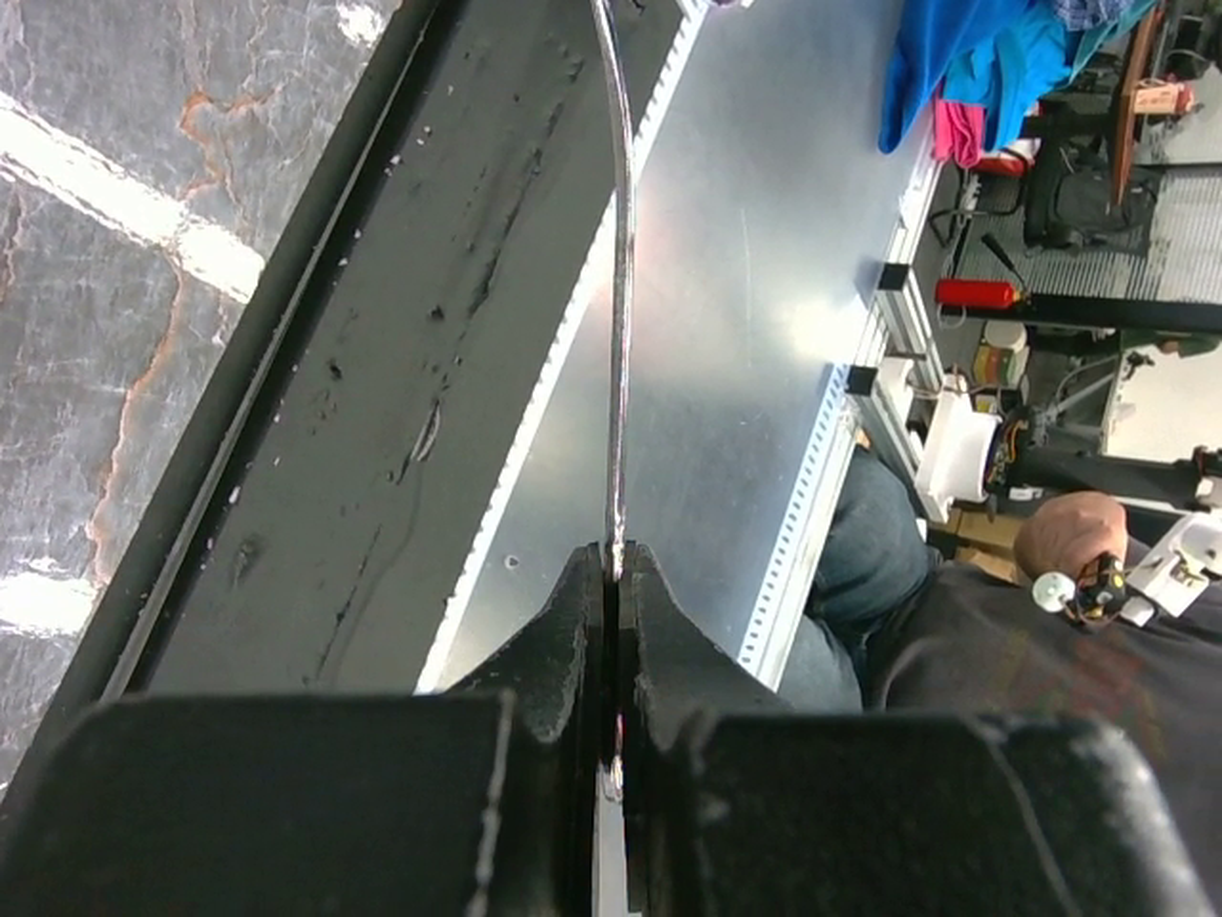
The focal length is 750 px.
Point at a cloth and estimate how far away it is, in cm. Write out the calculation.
Pixel: (957, 123)
Edge pixels: (959, 104), (959, 165)
Size in pixels = 165 - 104 = 61 px
Actual size ≈ 6.8 cm
Distance = focal length × actual size / size in pixels = 750 × 6.8 / 61 = 83.6 cm
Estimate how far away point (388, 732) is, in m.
0.033
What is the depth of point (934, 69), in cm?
64.3
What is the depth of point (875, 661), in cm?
88.4
